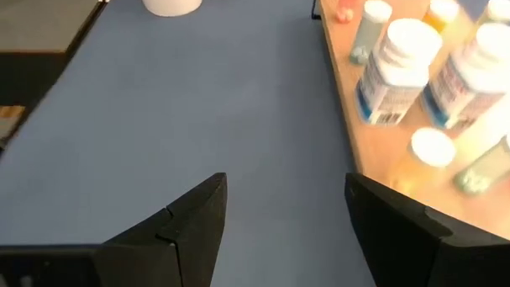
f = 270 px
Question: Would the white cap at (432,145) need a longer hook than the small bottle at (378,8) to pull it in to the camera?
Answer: no

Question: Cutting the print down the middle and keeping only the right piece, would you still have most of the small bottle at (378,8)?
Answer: yes

